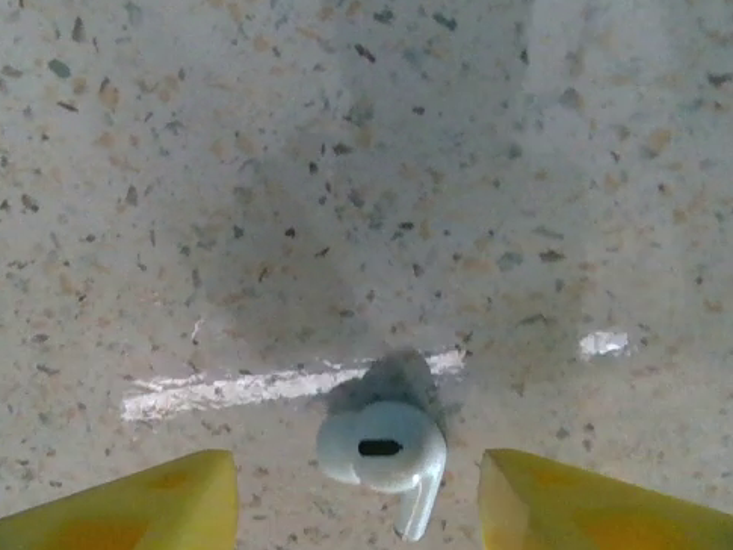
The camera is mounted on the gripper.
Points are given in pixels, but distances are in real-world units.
how far away is the point at x=138, y=71 from the point at x=667, y=254
Tell me briefly.
Roughly 86 millimeters in a straight line.
how far away is the point at x=501, y=88 from the point at x=289, y=227
Tell me briefly.
Roughly 39 millimeters in a straight line.
how far away is the point at x=247, y=127 from the point at x=399, y=177
Tell me briefly.
Roughly 25 millimeters in a straight line.
Find the distance between the point at x=247, y=127 and the camera. Tell me briefly.
Approximately 90 millimeters.
Which is the more distant of the point at x=501, y=88 and the point at x=653, y=401? Tell me briefly.
That would be the point at x=653, y=401.
Give me the depth of the point at x=667, y=254. Tell me briefly.
Close to 93 millimeters.
The point at x=399, y=177 is how far from the camera? Tell me briefly.
92 millimeters.
